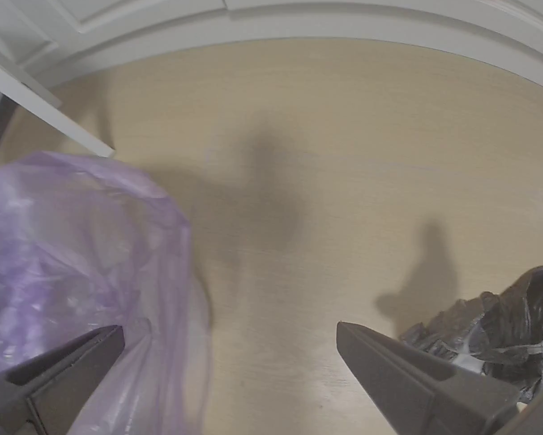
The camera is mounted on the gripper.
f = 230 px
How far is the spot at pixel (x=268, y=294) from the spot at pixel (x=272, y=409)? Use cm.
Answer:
My estimate is 15.0 cm.
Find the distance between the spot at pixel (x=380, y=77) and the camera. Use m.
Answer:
Close to 0.340 m.
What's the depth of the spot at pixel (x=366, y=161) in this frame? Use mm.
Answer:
Approximately 309 mm.
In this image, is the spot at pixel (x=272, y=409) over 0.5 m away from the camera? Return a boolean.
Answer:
False
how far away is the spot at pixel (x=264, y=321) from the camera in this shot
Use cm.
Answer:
The depth is 27.6 cm.
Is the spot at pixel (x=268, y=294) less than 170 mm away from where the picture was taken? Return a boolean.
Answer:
False
